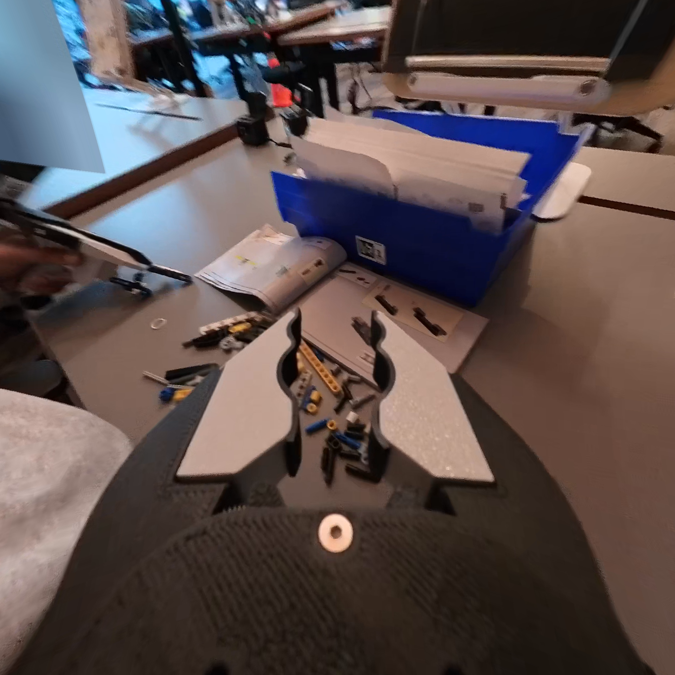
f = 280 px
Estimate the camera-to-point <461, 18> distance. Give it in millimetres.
309 mm.
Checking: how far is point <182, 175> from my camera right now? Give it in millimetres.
653 mm.
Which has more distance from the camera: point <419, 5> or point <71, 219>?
Point <71, 219>.
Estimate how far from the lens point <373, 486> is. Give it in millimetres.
212 mm.
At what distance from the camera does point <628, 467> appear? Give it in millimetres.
197 mm.
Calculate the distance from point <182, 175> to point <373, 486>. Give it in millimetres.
759 mm.
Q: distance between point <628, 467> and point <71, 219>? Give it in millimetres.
912 mm.
